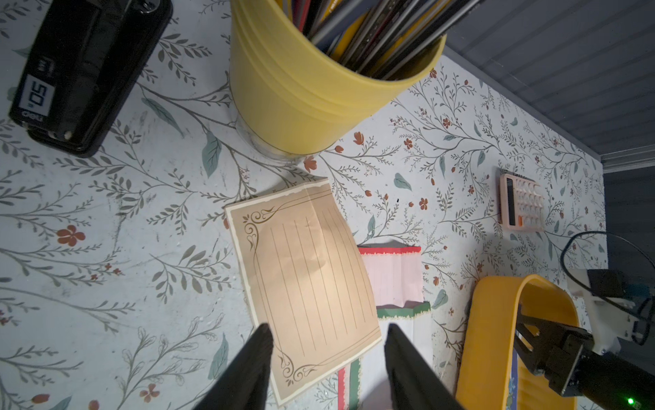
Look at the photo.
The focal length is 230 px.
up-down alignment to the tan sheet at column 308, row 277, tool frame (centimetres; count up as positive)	-8
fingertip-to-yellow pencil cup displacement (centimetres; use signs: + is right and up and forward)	[-1, 8, 6]
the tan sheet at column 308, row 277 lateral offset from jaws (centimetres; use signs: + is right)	-2
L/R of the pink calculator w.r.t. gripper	right
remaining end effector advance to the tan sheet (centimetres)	11
